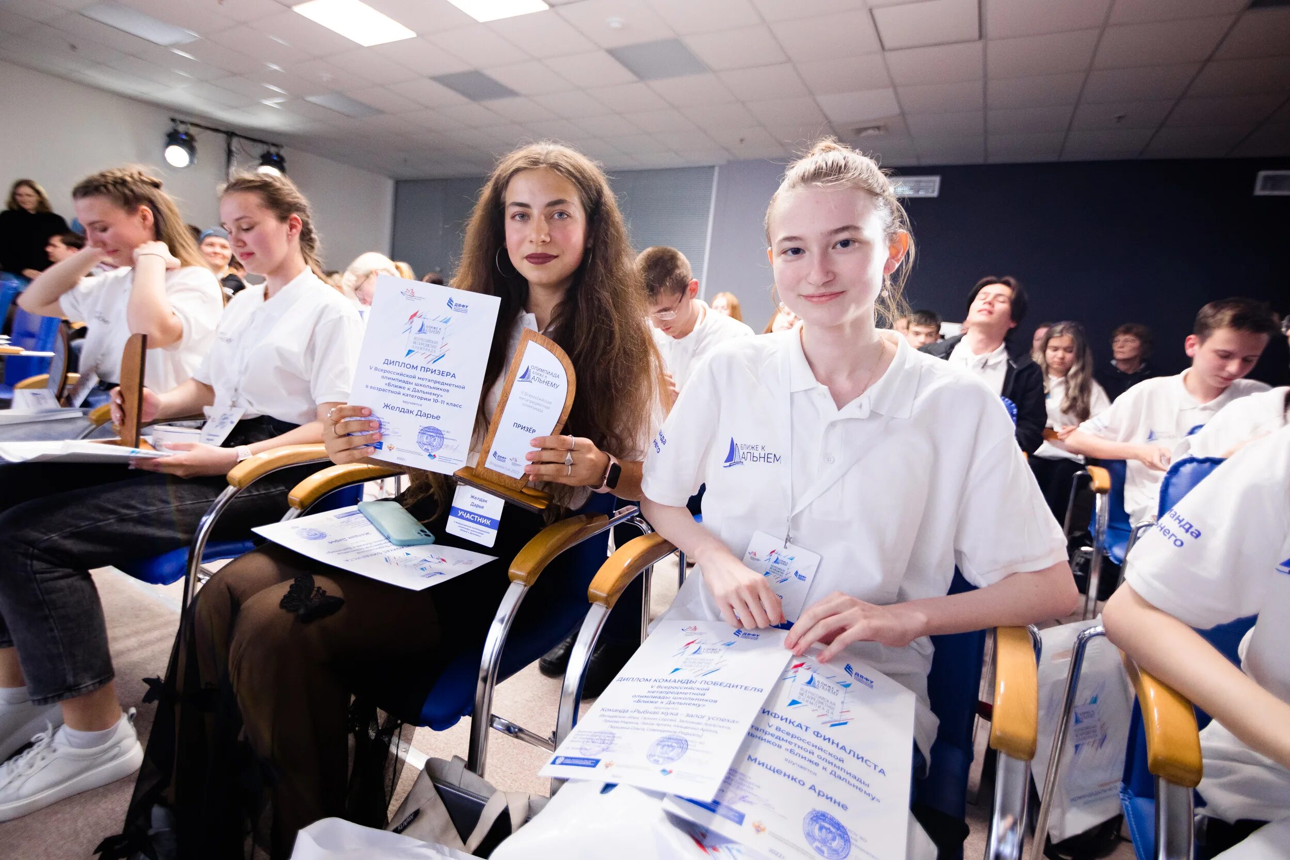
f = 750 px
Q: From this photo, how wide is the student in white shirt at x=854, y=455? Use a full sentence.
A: The estimated width of the student in white shirt at x=854, y=455 is 450 millimetres.
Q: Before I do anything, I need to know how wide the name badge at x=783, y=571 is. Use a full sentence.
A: To fit around the name badge at x=783, y=571, the fingers should spread 67 millimetres.
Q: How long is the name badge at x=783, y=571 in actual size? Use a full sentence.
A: In the real world, the longest dimension of the name badge at x=783, y=571 is about 109 millimetres.
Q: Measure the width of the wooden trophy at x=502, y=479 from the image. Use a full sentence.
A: In reality, the wooden trophy at x=502, y=479 is 97 millimetres wide.
